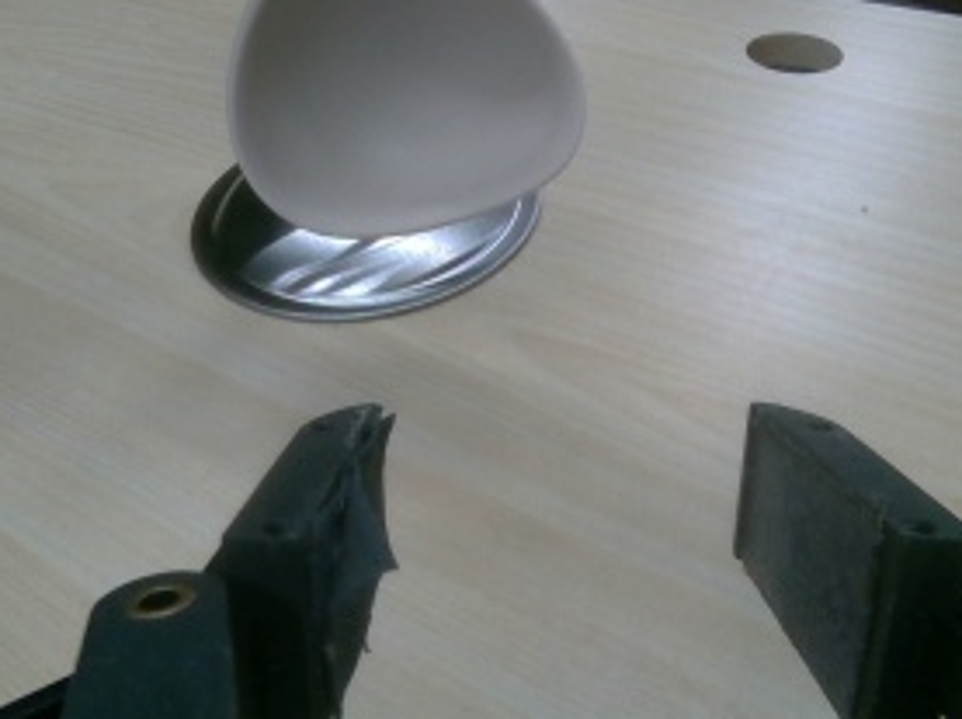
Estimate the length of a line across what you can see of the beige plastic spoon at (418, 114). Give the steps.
Physical span ≈ 8.3 cm
Endpoints: (230, 114), (581, 114)
Span in pixels = 581 − 230 = 351 px
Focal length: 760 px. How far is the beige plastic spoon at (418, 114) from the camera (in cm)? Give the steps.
Depth = focal length × physical span / span in pixels = 760 × 8.3 / 351 = 18.0 cm
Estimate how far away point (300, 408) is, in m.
0.258
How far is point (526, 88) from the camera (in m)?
0.186
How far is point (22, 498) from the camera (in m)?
0.241
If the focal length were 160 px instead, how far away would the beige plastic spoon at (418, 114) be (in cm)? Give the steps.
Depth = focal length × physical span / span in pixels = 160 × 8.3 / 351 = 3.8 cm
